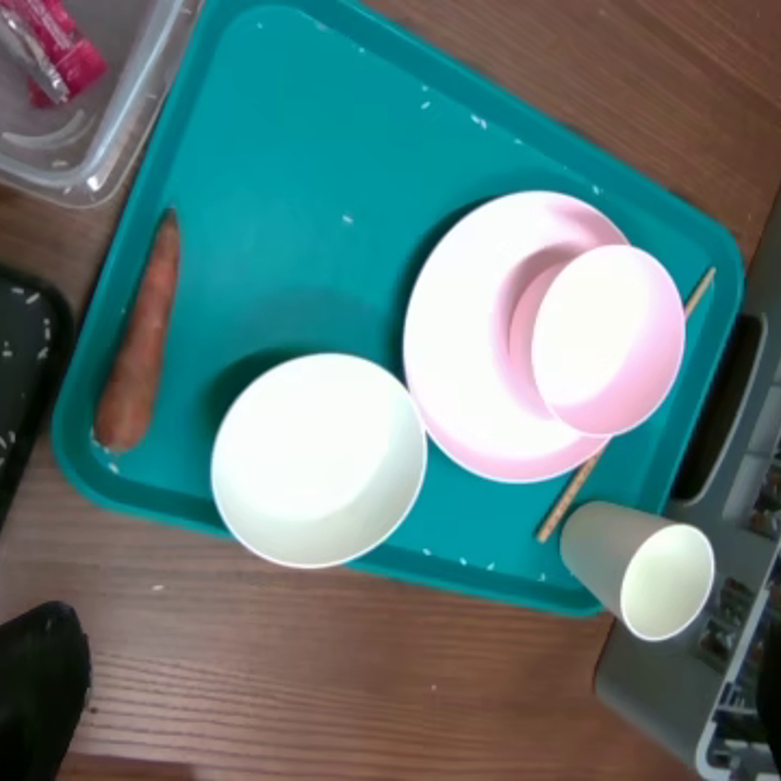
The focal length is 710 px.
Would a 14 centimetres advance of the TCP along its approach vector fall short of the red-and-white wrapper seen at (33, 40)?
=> yes
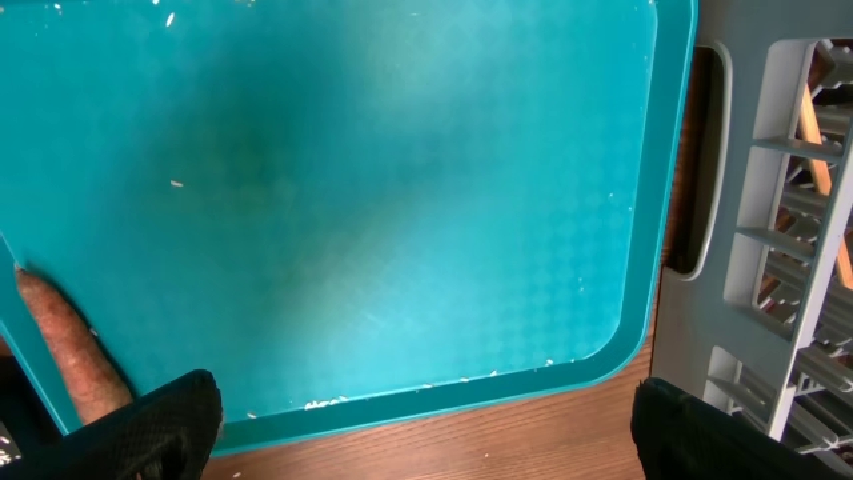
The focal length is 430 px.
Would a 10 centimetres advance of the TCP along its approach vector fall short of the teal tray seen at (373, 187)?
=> yes
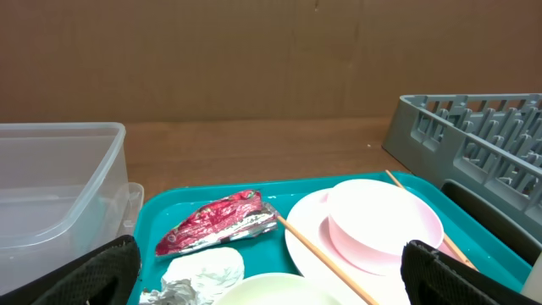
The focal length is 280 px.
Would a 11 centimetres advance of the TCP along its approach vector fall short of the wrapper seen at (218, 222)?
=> yes
